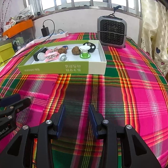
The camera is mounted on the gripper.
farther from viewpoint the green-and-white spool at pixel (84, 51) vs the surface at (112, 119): the green-and-white spool at pixel (84, 51)
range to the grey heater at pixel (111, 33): 0.243 meters
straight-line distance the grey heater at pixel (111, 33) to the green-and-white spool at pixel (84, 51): 0.146 meters
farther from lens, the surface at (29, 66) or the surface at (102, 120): the surface at (29, 66)
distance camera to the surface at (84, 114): 0.121 meters
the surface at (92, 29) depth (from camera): 0.511 meters
